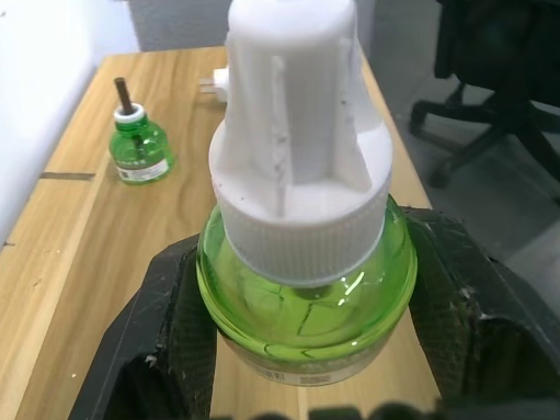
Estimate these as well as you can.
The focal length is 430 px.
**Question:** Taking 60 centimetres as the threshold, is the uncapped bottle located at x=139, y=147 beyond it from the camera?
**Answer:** No.

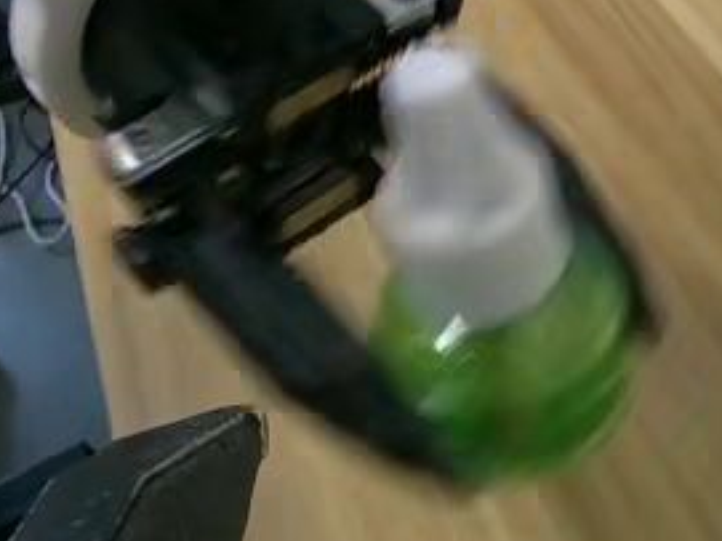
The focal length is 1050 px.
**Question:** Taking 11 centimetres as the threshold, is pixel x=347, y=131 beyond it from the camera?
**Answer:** Yes.

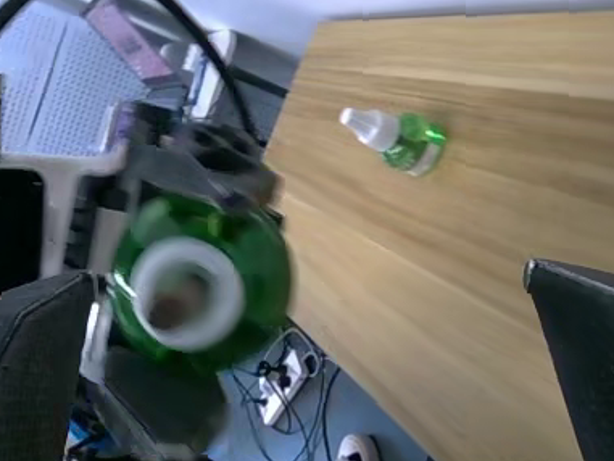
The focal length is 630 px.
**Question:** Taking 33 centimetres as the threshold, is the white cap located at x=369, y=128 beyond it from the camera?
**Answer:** Yes.

